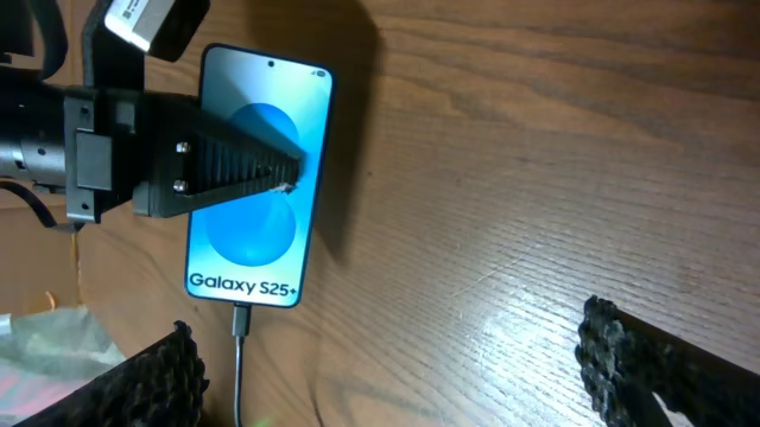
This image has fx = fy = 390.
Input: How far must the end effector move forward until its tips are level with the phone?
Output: 157 mm.
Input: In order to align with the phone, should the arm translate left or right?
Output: Left.
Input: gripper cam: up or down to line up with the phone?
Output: Up.
